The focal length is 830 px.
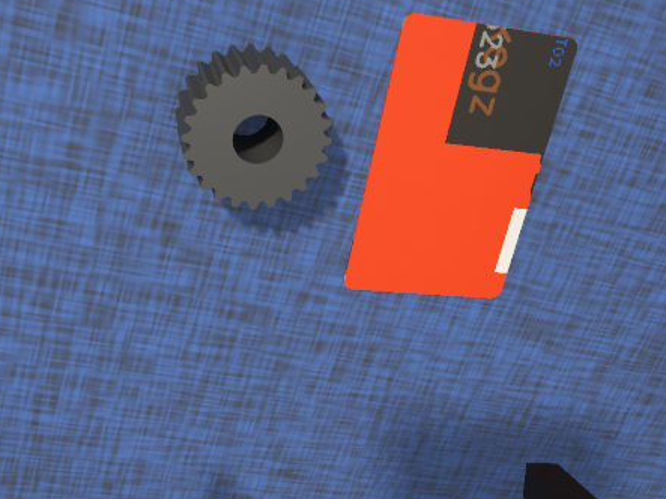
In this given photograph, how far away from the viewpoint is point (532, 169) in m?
0.257

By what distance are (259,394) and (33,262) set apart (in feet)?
0.276

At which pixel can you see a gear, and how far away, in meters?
(263, 151), 0.218 meters

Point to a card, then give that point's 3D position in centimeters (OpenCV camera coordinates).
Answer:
(456, 157), at (3.7, -2.8, 24.8)

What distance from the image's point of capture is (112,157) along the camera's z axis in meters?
0.224

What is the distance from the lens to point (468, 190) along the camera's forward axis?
0.835ft

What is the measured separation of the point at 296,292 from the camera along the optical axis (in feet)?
0.845

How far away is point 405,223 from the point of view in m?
0.254

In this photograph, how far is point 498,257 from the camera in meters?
0.268

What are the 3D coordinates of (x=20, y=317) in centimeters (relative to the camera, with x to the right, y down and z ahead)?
(-9.1, 2.0, 23.9)

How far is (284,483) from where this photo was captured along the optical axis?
29.1cm

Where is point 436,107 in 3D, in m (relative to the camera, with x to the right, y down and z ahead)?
(0.030, -0.041, 0.240)

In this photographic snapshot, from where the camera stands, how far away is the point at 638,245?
28.1 centimetres
